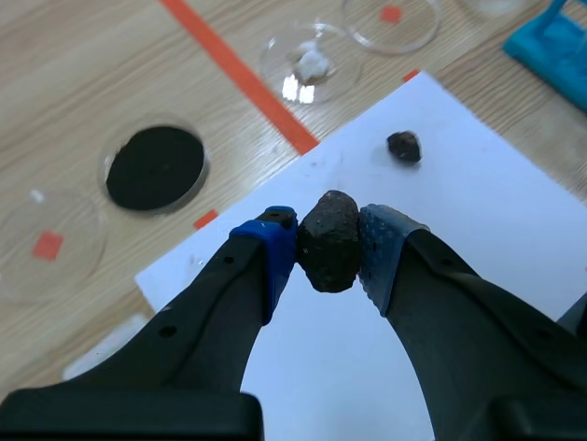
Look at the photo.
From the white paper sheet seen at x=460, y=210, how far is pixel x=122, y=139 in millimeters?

282 mm

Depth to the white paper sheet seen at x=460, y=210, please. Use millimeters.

279 mm

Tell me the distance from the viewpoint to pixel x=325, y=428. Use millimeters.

228 mm

